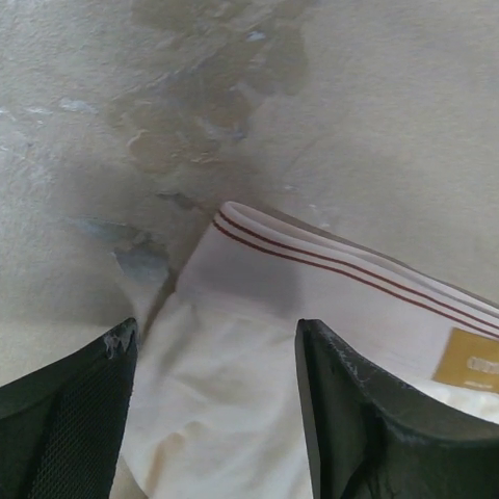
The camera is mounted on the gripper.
The distance from the fingertips to the gold COTTON label is 5 in.
Relative to the camera, the white cloth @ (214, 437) sits at a depth of 7 in.
